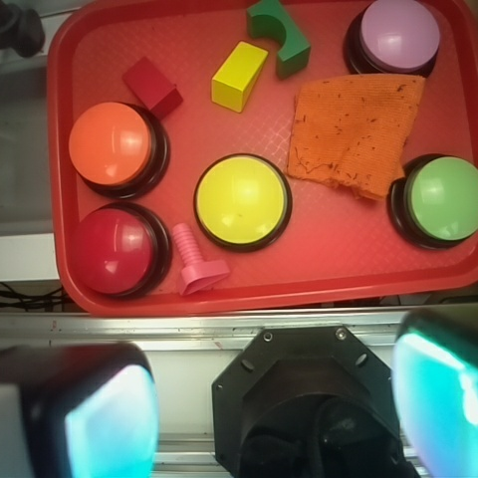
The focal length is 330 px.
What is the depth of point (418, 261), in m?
0.30
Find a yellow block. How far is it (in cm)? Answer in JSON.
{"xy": [233, 80], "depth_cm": 27.3}
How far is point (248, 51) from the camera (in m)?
0.28
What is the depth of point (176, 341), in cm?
27.9
